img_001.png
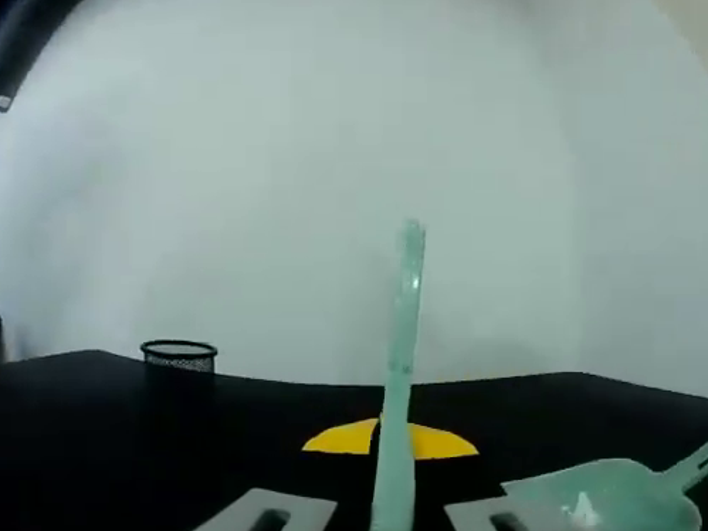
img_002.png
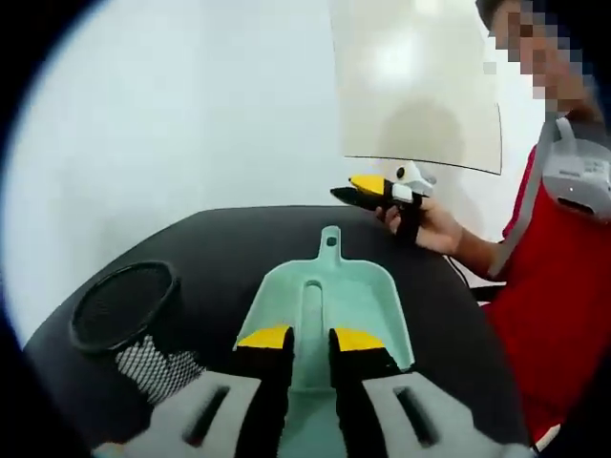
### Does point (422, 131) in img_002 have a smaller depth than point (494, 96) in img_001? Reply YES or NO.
YES

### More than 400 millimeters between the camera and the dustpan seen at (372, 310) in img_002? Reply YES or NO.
NO

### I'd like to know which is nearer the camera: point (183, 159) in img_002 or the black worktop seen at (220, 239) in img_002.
the black worktop seen at (220, 239) in img_002

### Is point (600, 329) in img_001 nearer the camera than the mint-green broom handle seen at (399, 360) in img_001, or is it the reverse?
the mint-green broom handle seen at (399, 360) in img_001

